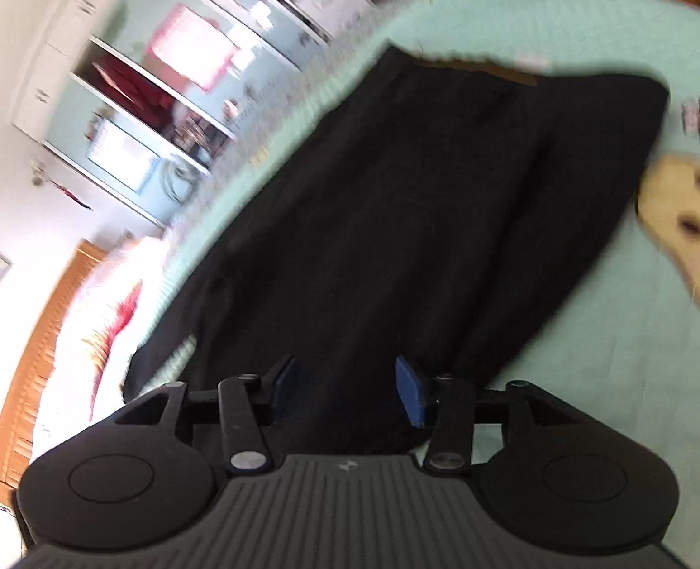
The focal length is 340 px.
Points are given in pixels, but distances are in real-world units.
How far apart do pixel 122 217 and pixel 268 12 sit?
194.7 centimetres

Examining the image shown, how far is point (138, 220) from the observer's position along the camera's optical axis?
8.022 ft

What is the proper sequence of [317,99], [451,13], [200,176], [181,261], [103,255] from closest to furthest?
[451,13]
[317,99]
[181,261]
[103,255]
[200,176]

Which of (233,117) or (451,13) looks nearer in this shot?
(451,13)

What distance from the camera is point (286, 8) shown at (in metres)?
1.678

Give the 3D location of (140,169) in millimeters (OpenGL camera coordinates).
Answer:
(-1707, 931, -2243)

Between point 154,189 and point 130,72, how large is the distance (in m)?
1.022

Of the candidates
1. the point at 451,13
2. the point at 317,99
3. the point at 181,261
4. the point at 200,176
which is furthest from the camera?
the point at 200,176

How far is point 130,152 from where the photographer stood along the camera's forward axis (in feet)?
6.993

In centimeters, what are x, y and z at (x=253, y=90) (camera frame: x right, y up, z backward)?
(-68.3, 136.6, -203.4)

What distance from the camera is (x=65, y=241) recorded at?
1721mm

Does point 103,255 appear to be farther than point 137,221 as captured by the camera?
No

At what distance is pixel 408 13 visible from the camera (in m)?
0.501

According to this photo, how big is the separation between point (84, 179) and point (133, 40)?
123.1 centimetres

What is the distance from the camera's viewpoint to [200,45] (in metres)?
1.719

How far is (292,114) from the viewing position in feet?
2.333

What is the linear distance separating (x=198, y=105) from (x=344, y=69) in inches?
78.68

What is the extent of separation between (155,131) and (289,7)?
135.3 cm

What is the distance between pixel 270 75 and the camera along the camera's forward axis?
198.3 centimetres

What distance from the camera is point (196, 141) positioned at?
2275 mm

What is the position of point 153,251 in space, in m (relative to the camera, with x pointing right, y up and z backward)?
(-1.097, 0.181, -1.653)

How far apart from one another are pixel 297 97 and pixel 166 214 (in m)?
2.281

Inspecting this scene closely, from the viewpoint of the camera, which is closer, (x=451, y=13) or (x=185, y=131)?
(x=451, y=13)
